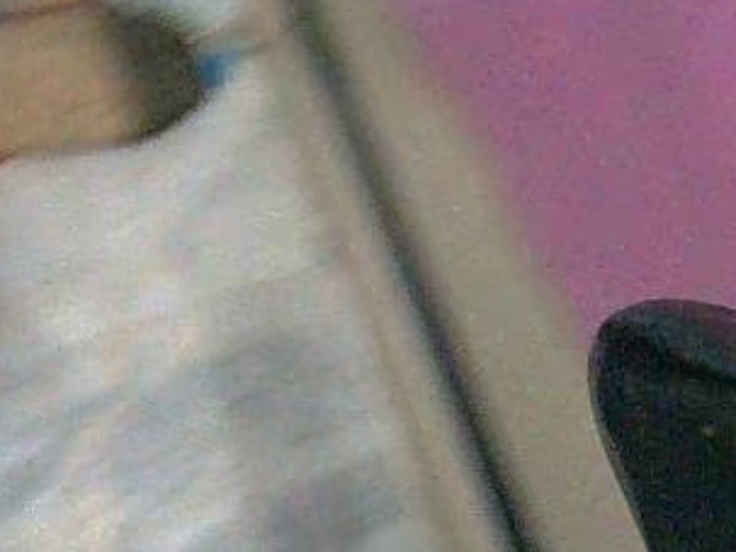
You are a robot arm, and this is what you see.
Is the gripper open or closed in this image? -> This cannot be determined, because too little of the gripper is clearly visible.
Depth reading at the surface at (134,307)? (in centimetres) -> 90.9
Work out how far the surface at (212,258) is from the camera's viewpoint. (in centimetres) -> 96.5
Is the separation between the surface at (414,122) and the camera under 180 cm? -> Yes.
Compare the depth of the surface at (657,538) and the point at (166,502); which is closer to the camera? -> surface at (657,538)
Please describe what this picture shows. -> The picture is a blurry close-up of a whitish, mottled surface at the left, a beige band with a dark diagonal line through the middle, a pink area at the upper right, a tan object with a dark end at the upper left, and a dark, rounded object at the right edge.
